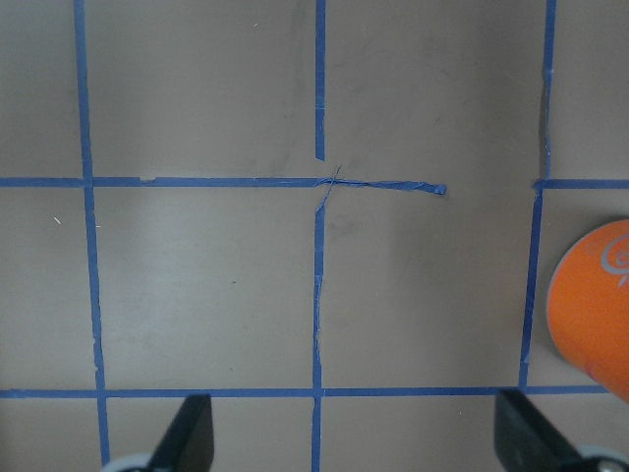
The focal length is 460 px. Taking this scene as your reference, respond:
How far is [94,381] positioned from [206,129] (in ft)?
1.022

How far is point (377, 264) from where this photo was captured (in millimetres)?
506

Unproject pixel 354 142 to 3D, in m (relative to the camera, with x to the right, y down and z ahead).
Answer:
(0.041, -0.101, 0.484)

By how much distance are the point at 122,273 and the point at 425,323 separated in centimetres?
34.1

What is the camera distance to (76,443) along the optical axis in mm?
530

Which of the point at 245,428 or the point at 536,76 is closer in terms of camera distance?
the point at 536,76

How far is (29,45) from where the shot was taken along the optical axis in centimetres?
45.9

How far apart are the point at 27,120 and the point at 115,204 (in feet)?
0.400

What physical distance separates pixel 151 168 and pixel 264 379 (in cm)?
26.5

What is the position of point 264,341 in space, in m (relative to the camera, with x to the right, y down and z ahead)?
(-0.058, 0.118, 0.517)

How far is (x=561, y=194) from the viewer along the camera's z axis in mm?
500

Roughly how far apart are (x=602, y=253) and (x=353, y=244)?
0.810 ft

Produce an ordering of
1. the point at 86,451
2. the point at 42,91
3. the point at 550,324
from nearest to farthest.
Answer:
the point at 42,91 → the point at 550,324 → the point at 86,451

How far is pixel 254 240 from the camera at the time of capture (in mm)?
498

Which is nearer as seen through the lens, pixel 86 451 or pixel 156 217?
pixel 156 217

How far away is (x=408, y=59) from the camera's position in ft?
1.550

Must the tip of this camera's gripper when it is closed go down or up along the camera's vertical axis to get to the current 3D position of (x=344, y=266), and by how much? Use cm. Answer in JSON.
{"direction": "up", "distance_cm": 2.5}

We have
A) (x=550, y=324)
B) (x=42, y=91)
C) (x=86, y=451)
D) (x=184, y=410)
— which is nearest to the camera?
(x=184, y=410)

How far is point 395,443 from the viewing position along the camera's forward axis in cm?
54.2

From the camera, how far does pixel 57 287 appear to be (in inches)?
19.67

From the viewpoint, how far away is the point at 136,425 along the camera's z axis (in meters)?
0.528

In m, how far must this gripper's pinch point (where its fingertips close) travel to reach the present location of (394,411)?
0.410

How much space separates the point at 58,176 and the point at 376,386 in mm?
420

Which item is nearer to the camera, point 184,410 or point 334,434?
point 184,410

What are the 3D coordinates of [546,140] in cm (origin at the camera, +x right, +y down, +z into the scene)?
(24.9, -10.5, 49.0)

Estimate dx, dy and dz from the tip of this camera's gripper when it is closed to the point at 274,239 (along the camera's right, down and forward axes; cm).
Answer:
(-5.7, -5.6, 33.8)

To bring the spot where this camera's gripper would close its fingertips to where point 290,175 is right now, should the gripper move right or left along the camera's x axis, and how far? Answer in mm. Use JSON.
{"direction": "left", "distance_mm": 39}
